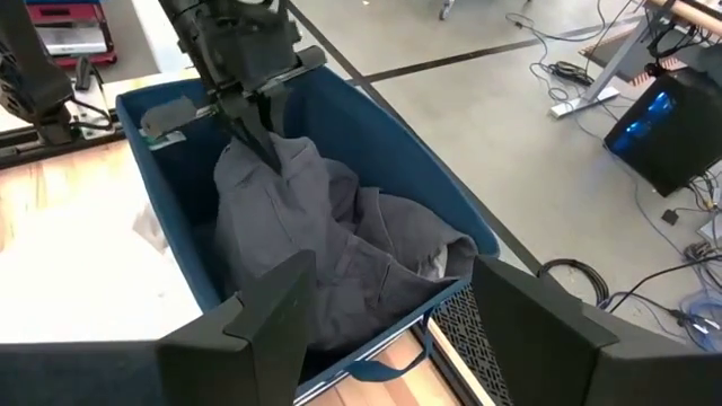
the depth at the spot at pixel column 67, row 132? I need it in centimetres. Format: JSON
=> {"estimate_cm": 64.5}
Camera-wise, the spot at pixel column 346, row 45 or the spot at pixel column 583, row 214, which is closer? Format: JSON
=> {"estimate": "spot at pixel column 583, row 214"}
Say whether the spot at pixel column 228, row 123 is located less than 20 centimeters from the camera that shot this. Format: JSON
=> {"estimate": false}
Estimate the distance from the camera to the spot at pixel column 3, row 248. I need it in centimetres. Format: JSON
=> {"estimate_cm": 54.7}
